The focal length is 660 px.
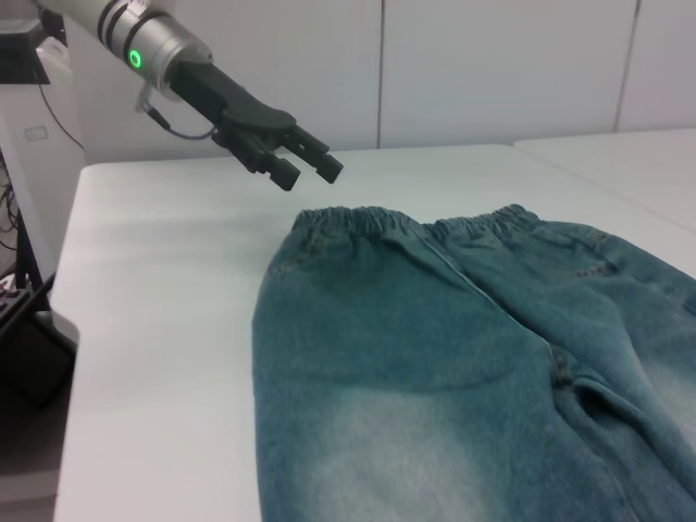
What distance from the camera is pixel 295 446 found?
0.336 metres

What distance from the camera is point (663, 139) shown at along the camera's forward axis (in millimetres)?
1026

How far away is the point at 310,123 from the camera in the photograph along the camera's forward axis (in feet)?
2.996

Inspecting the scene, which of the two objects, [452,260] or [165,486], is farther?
[452,260]

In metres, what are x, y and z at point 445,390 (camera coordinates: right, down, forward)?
(0.053, 0.075, 0.384)

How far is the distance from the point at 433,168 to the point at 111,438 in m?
0.601

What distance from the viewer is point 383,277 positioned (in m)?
0.515

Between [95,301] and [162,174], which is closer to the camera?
[95,301]

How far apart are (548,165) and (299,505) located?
68.3cm

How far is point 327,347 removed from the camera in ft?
1.390

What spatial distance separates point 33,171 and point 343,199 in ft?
3.389

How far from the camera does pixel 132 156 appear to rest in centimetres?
88.9

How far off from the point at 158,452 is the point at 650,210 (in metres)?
0.580

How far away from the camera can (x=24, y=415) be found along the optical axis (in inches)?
26.85

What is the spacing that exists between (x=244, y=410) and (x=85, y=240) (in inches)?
12.60

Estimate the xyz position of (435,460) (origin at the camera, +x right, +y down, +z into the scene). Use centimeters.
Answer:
(4.0, 10.0, 33.3)

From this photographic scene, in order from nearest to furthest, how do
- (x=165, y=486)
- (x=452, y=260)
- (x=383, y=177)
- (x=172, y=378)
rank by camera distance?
(x=165, y=486), (x=172, y=378), (x=452, y=260), (x=383, y=177)

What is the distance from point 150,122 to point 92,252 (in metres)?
0.338

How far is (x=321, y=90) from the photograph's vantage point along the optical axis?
89.6cm

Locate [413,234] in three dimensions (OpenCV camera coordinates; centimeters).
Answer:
(5.1, -2.4, 56.5)

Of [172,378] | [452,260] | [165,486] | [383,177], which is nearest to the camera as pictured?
[165,486]

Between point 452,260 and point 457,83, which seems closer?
point 452,260

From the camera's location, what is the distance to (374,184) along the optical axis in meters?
0.792
